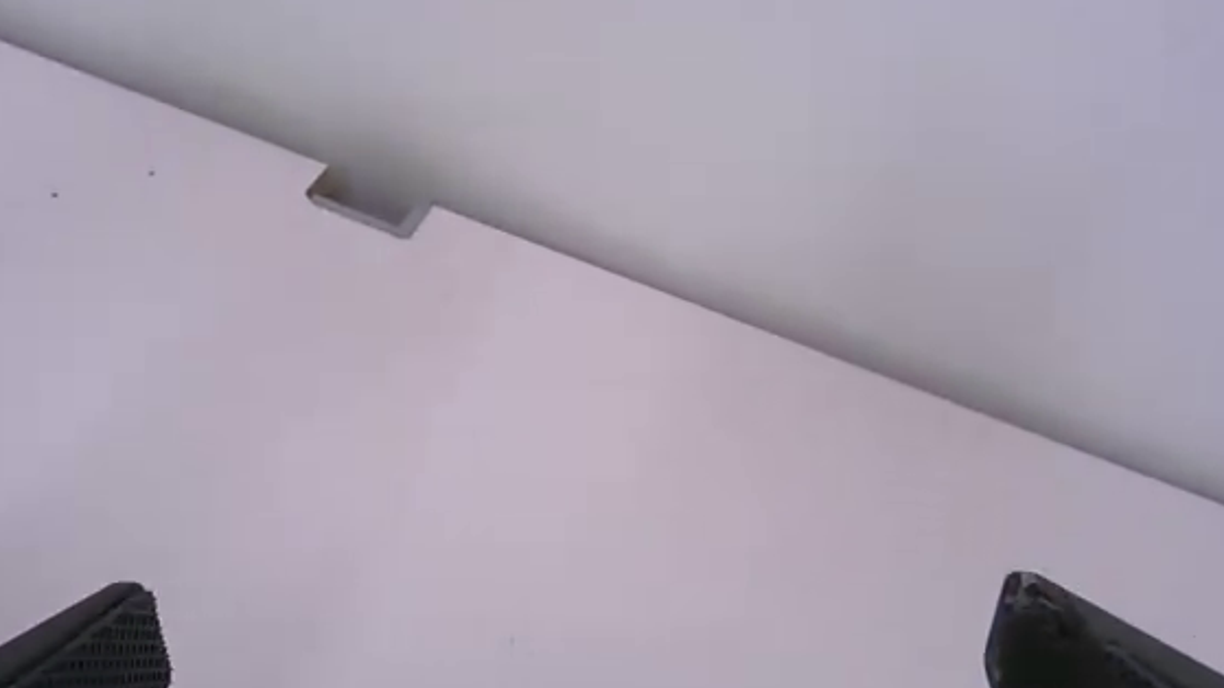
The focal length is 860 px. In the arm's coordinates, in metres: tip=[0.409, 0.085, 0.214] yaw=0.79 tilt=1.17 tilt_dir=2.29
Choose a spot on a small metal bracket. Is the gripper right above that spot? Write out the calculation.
Small metal bracket: at (371, 200)
Going straight down, the gripper lands: below the picture
Gap right in the picture: about -0.076 m
Gap up in the picture: about 0.340 m
Picture right, in the arm's axes = (cos(yaw), sin(yaw)) = (cos(0.79), sin(0.79)) = (0.704, 0.710)
Picture up, in the arm's axes = (-sin(yaw), cos(yaw)) = (-0.710, 0.704)
Move = gap right * picture right + gap up * picture up = -0.076 * (0.704, 0.710) + 0.340 * (-0.710, 0.704) = (-0.295, 0.185) m
Target = tip + move = (0.409, 0.085) + (-0.295, 0.185) = (0.114, 0.270) m
Length of the move = sqrt((-0.295)^2 + 0.185^2) = 0.348 m
Lined up (within 0.02 m)? 0.348 >= 0.02, so no
